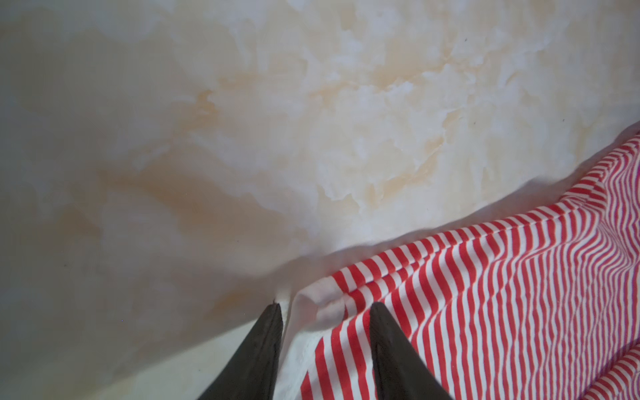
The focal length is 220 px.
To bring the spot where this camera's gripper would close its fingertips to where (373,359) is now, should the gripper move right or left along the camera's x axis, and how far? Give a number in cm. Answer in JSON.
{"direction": "right", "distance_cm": 2.2}

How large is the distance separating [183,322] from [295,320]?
0.047 meters

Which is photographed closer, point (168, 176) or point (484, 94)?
point (168, 176)

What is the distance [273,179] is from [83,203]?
67 mm

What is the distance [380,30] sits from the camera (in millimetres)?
111

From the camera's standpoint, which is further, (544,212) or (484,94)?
(544,212)

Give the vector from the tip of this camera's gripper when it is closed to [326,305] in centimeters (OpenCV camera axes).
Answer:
(0.3, 0.0, 1.5)

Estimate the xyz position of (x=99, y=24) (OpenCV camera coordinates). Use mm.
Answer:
(-75, -53, 76)

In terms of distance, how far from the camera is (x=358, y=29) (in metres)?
0.107

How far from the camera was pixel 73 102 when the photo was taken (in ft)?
0.246

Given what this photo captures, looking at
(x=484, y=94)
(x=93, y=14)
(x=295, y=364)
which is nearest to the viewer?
(x=93, y=14)

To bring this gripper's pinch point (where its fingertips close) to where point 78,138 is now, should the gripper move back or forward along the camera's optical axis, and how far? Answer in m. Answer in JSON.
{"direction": "back", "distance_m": 0.018}

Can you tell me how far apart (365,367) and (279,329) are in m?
0.061

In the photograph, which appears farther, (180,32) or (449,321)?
(449,321)

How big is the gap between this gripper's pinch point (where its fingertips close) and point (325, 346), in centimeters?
3.1

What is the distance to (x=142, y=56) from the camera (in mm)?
80

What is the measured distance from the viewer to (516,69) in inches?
5.78

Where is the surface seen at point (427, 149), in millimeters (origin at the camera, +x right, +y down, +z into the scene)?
(60, -23, 128)

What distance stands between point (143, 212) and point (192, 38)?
65 millimetres

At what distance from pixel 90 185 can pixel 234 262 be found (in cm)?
5.7

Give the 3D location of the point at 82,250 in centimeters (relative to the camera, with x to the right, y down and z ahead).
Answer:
(-8.5, 1.9, 8.0)

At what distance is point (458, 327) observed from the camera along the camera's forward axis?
0.493ft

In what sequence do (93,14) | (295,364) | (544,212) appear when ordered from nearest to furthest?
(93,14) → (295,364) → (544,212)

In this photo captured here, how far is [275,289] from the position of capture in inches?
4.13

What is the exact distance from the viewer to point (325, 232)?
0.364 ft

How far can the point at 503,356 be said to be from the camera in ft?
0.556
